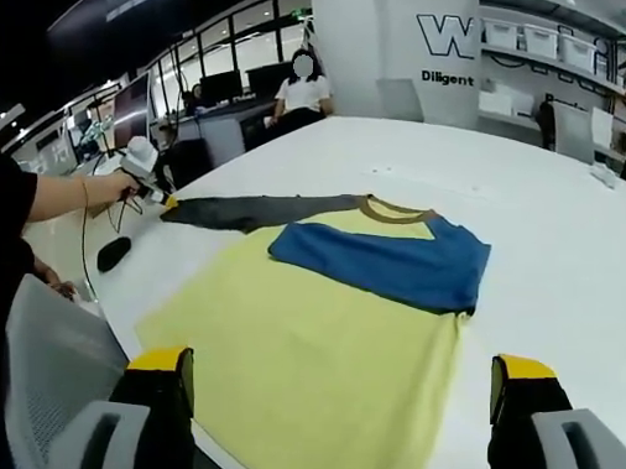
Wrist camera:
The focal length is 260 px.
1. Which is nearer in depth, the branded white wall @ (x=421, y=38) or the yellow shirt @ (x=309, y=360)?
The yellow shirt.
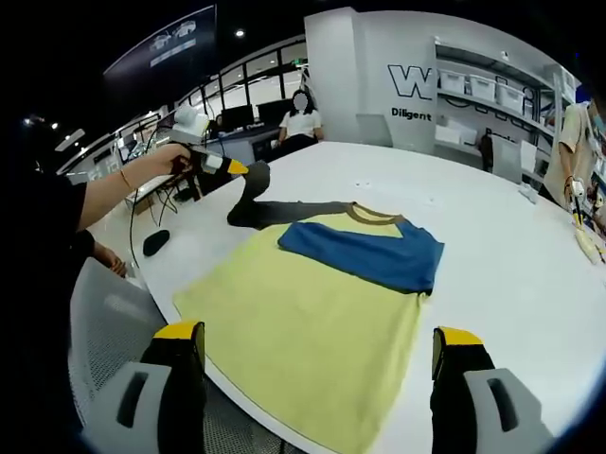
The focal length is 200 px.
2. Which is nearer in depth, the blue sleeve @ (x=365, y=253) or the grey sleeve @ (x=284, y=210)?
The blue sleeve.
